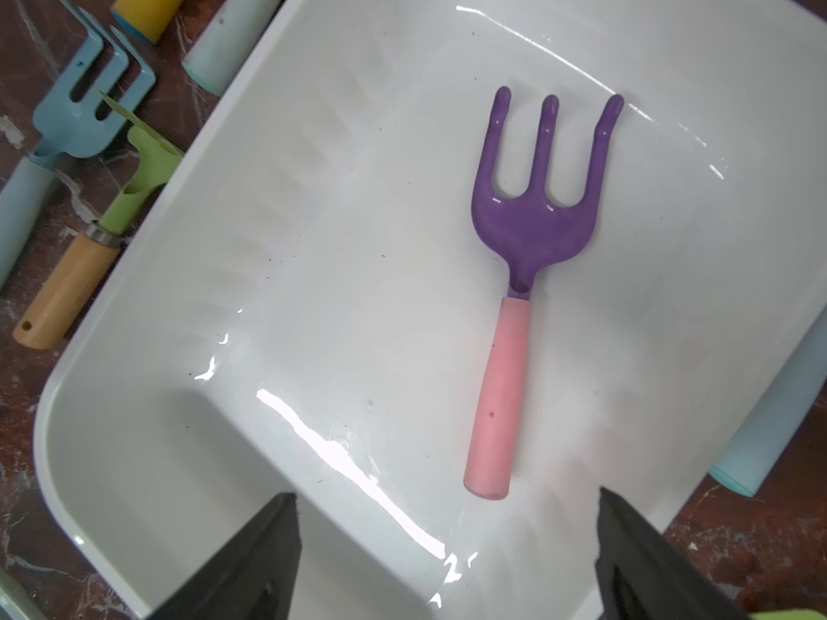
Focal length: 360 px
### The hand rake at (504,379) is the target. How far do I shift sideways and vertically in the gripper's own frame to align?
right: 3.1 cm / down: 3.1 cm

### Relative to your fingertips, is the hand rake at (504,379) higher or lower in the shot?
higher

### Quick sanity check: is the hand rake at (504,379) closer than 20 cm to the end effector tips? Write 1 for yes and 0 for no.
1

